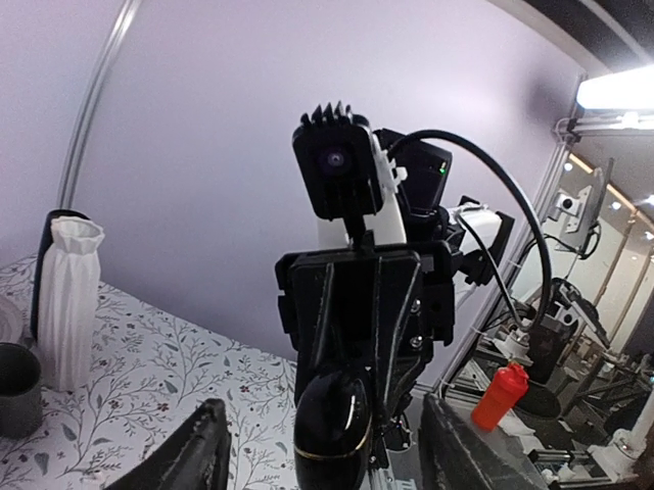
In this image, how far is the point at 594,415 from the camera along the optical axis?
2.305 metres

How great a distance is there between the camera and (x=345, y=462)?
0.088m

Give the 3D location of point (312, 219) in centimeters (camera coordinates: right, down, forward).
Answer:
(-2.3, -4.1, 70.7)

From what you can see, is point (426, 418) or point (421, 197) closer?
point (426, 418)

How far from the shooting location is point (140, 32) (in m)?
0.601

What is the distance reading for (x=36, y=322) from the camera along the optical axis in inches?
15.27

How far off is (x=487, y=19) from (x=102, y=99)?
0.882 metres

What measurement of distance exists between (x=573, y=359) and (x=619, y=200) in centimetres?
200.1

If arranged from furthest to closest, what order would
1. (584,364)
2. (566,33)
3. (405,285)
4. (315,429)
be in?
1. (584,364)
2. (566,33)
3. (405,285)
4. (315,429)

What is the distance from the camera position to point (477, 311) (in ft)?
2.527

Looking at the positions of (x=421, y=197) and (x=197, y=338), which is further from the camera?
(x=197, y=338)

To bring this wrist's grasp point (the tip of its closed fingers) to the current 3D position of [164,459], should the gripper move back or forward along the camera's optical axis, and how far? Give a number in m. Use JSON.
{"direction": "back", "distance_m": 0.033}

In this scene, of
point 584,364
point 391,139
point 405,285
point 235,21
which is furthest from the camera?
point 584,364

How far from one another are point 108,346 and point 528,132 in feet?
3.135

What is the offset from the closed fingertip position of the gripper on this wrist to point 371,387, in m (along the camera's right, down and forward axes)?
(0.017, 0.002, 0.024)

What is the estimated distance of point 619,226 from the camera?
3206 millimetres

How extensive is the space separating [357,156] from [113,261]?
762 mm

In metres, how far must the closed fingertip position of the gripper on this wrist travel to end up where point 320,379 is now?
0.014

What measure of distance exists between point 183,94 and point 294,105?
0.236m

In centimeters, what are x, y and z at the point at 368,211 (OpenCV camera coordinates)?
(2.2, -1.4, 16.8)

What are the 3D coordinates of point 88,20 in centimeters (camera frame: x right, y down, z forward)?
(-46.7, -43.6, 48.7)

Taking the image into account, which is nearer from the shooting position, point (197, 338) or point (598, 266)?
point (197, 338)

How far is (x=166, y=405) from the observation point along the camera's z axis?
1.480ft

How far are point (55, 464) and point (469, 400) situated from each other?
92.3cm

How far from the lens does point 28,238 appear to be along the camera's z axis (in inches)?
22.60

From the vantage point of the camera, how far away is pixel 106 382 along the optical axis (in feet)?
1.408

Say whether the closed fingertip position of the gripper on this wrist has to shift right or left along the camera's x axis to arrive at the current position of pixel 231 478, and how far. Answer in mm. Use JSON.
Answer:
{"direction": "left", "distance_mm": 123}
